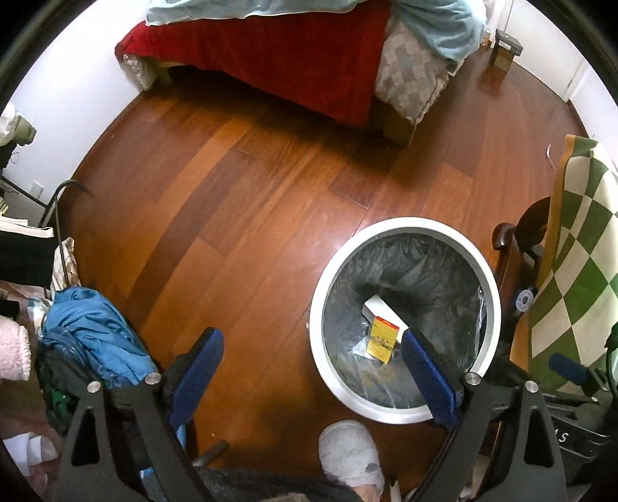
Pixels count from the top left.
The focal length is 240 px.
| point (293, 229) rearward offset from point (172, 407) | 52.0 centimeters |
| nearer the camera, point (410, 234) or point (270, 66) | point (410, 234) |
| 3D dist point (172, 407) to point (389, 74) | 58.5 centimeters |
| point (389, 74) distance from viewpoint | 36.4 centimeters |
